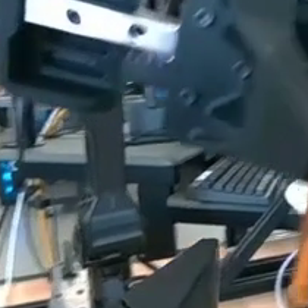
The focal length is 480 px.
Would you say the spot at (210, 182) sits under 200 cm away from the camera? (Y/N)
Y

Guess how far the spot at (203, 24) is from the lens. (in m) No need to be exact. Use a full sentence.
The camera is separated from the spot at (203, 24) by 0.14 m.

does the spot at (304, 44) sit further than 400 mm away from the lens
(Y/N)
N

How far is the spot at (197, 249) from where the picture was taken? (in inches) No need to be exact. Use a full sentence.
The estimated depth of the spot at (197, 249) from the camera is 4 in.

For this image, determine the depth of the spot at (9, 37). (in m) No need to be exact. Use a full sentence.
The spot at (9, 37) appears at a camera distance of 0.16 m.

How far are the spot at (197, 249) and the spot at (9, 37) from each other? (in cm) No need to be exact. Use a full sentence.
Between the spot at (197, 249) and the spot at (9, 37), the distance is 10 cm.

